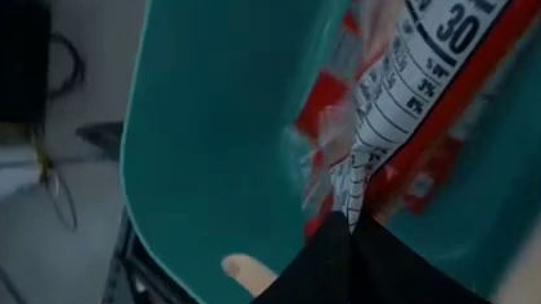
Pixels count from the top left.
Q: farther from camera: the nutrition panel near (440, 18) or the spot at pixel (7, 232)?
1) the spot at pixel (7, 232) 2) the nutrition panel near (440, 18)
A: 1) the spot at pixel (7, 232)
